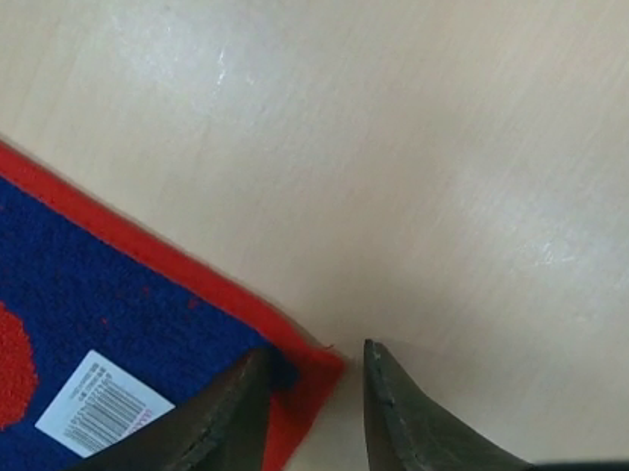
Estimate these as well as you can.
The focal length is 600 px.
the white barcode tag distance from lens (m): 0.160
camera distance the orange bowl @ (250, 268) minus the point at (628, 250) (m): Not in frame.
